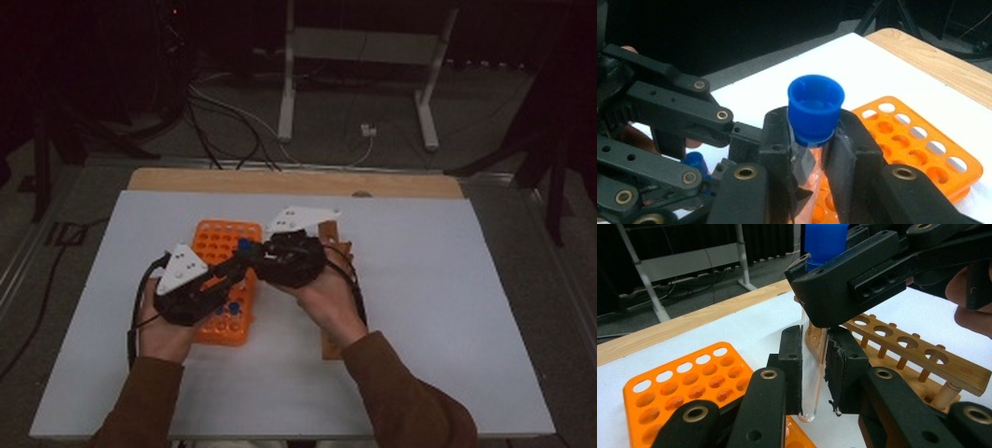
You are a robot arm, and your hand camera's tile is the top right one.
<question>Give me the depth of the orange rack near (905, 140). [cm]</question>
<answer>Approximately 27.8 centimetres.</answer>
<question>Which is the far one, the surface at (734, 185) or the surface at (788, 73)?</question>
<answer>The surface at (788, 73).</answer>
<question>depth from camera for the surface at (990, 203)
[cm]</question>
<answer>Approximately 27.1 centimetres.</answer>
<question>Is the surface at (711, 123) or is the surface at (983, 104) the farther one from the camera?</question>
<answer>The surface at (983, 104).</answer>
<question>I'd like the distance from the camera to the surface at (928, 152). [cm]</question>
<answer>Approximately 26.1 centimetres.</answer>
<question>Estimate how far from the lens the surface at (766, 152) is. [cm]</question>
<answer>Approximately 7.2 centimetres.</answer>
